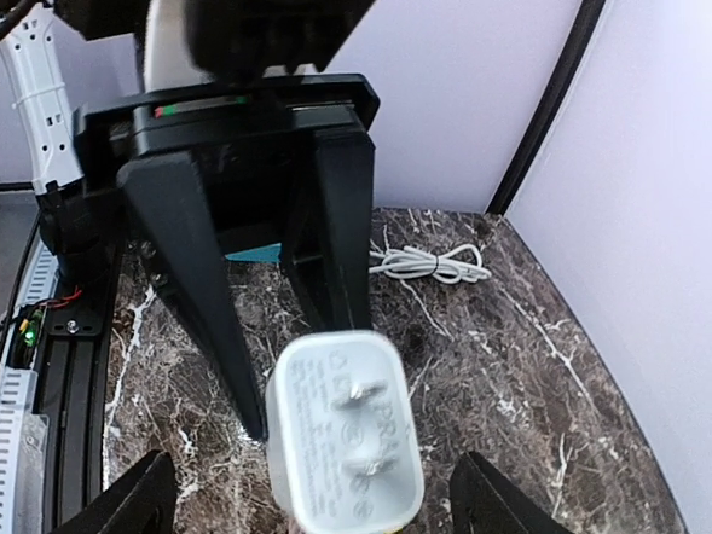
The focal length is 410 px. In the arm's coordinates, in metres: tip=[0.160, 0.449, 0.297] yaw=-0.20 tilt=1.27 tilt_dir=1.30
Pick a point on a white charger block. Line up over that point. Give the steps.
White charger block: at (342, 452)
Spot straight below the gripper: (315, 477)
Gap right in the picture ~ 0.000 m
Gap up in the picture ~ -0.003 m
Picture right, in the arm's axes = (cos(yaw), sin(yaw)) = (cos(-0.20), sin(-0.20)) = (0.980, -0.199)
Picture up, in the arm's axes = (-sin(yaw), cos(yaw)) = (0.199, 0.980)
Move = gap right * picture right + gap up * picture up = 0.000 * (0.980, -0.199) + (-0.003) * (0.199, 0.980) = (-0.001, -0.003) m
Target = tip + move = (0.160, 0.449) + (-0.001, -0.003) = (0.159, 0.446) m
Length of the move = sqrt((-0.001)**2 + (-0.003)**2) = 0.003 m
Lined up before moving (within 0.02 m)? 0.003 < 0.02, so yes
